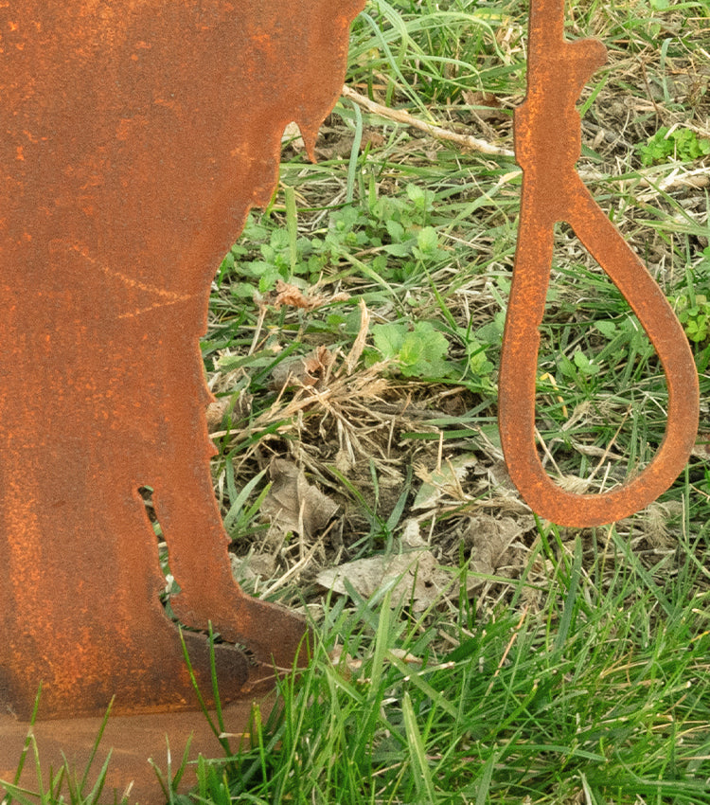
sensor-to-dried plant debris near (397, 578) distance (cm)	79.7
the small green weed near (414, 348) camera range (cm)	88.9
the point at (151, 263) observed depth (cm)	67.2
